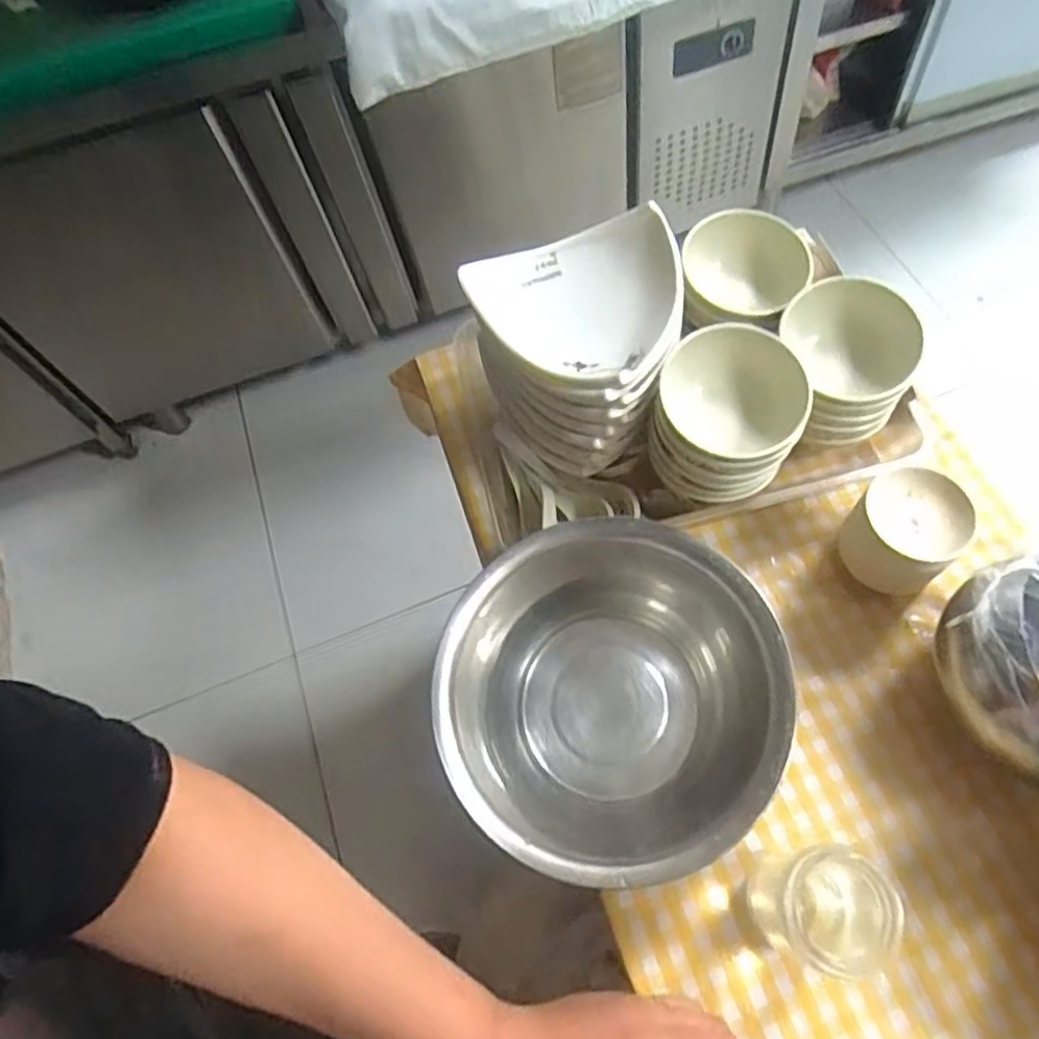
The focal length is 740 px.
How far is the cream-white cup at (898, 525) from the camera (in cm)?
64.0
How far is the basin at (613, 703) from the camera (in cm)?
59.6
